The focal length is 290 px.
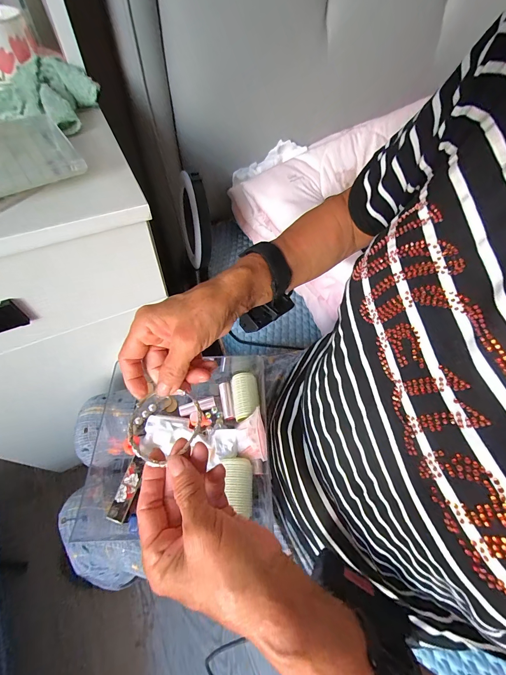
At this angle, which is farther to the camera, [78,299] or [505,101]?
[78,299]

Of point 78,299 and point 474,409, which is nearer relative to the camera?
point 474,409

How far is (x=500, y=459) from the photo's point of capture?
0.13 m

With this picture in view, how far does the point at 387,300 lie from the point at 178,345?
0.516ft

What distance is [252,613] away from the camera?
0.590 ft

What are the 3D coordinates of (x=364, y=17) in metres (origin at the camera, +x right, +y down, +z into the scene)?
(0.216, -0.621, 0.532)

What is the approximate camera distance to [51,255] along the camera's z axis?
268 mm

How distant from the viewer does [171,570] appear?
199 millimetres

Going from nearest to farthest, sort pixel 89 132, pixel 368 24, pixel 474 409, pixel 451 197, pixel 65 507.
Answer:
pixel 474 409 < pixel 451 197 < pixel 89 132 < pixel 65 507 < pixel 368 24

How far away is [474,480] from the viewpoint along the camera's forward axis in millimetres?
128

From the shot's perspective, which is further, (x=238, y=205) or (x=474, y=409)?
(x=238, y=205)

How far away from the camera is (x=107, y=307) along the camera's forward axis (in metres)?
0.37

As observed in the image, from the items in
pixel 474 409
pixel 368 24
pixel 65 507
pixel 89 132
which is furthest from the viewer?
pixel 368 24

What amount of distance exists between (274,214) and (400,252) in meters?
0.41

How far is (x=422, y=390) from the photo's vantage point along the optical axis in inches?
5.94

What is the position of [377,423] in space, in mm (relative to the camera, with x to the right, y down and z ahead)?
(72, 49, 176)

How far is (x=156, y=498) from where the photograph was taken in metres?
0.23

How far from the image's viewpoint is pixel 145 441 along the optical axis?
0.41m

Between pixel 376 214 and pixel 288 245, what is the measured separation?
0.295 feet

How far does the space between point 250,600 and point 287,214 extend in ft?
1.75

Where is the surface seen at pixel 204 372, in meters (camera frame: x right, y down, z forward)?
(-0.044, 0.030, 0.264)

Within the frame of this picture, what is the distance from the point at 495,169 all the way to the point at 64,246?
0.32 m

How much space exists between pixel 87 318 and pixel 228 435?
24.1 centimetres
